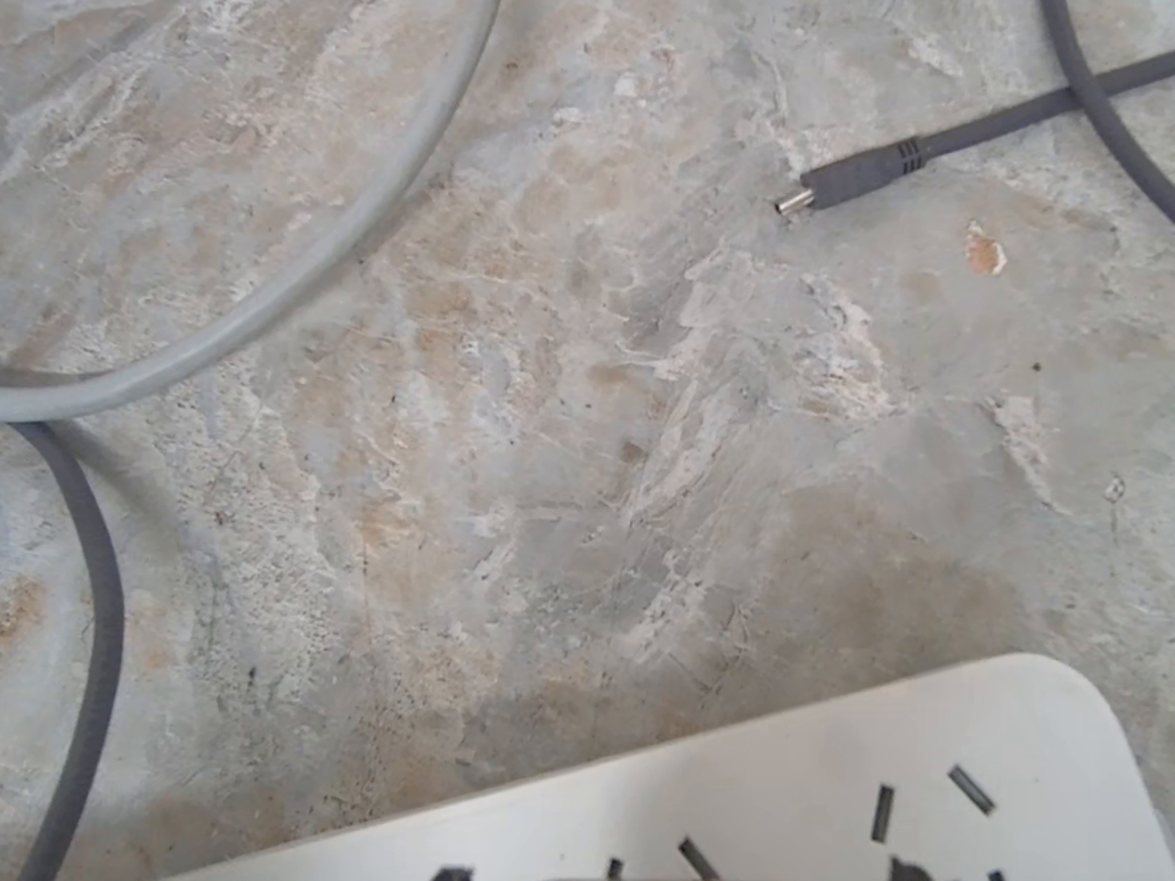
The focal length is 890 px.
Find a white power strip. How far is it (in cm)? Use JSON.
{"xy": [992, 747], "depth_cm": 13.6}
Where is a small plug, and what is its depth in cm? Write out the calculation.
Location: (877, 166)
Opposite edges: (775, 207), (922, 148)
Apparent size = sqrt((922 - 775)^2 + (207 - 148)^2) = 158 px
Actual size ≈ 3.5 cm
Distance from the camera = focal length * actual size / apparent size = 890 * 3.5 / 158 = 19.7 cm
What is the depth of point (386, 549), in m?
0.187
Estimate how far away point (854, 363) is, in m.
0.191
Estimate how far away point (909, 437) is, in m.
0.184
